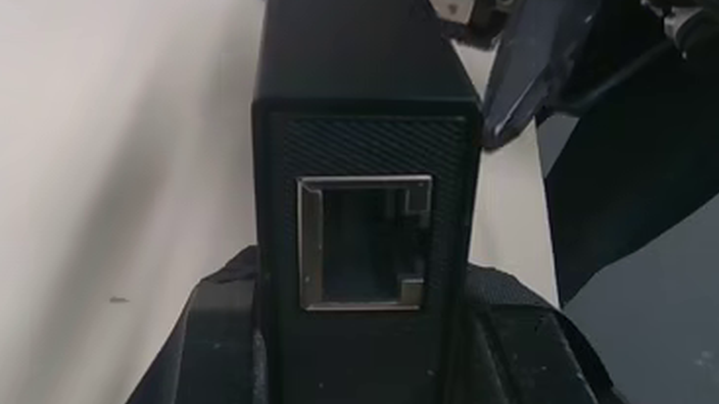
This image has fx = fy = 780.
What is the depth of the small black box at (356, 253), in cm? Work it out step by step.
True size ≈ 2.0 cm
Opposite edges: (261, 253), (465, 253)
Size in pixels = 465 − 261 = 204 px
Distance = focal length × true size ÷ size in pixels = 780 × 2.0 ÷ 204 = 7.6 cm
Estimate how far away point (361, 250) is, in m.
0.075
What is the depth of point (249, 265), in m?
0.091
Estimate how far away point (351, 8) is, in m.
0.093
